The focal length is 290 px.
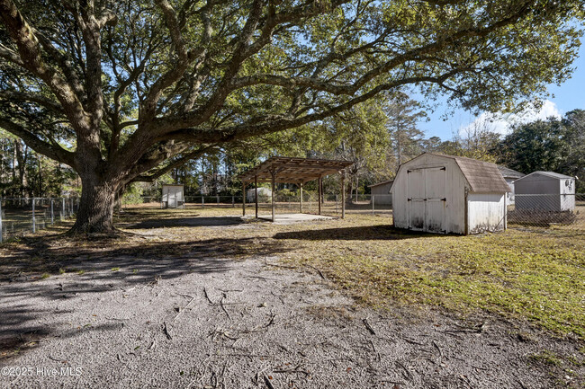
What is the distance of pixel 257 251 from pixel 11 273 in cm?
474

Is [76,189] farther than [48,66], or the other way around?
[76,189]

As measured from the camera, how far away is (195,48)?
7617 mm

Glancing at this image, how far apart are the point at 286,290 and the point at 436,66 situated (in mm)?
8388

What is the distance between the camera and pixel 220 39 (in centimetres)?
889

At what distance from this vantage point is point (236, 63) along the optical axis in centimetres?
693

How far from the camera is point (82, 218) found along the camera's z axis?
30.2 ft

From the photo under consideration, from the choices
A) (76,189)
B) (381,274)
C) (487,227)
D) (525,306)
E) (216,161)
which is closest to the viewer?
(525,306)

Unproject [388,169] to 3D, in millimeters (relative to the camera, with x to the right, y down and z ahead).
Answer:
(10258, -2697, 31125)

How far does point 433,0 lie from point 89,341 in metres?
7.81

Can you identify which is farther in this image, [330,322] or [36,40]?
[36,40]

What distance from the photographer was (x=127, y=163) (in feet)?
31.1

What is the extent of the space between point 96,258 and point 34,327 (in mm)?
3936

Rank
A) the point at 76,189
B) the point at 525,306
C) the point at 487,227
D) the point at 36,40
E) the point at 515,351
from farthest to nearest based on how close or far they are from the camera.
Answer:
1. the point at 76,189
2. the point at 487,227
3. the point at 36,40
4. the point at 525,306
5. the point at 515,351

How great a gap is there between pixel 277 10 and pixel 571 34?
7321mm

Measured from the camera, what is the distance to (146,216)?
1941 cm

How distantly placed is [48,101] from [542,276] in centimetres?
1325

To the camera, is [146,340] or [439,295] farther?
[439,295]

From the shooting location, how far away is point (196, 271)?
549 cm

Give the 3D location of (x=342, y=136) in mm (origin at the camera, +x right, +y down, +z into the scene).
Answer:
(2156, -2525, 12555)

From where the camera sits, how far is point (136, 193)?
1447 inches

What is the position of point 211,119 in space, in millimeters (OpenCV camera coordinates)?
(-4070, -3775, 14695)

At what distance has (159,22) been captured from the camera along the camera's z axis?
1123cm
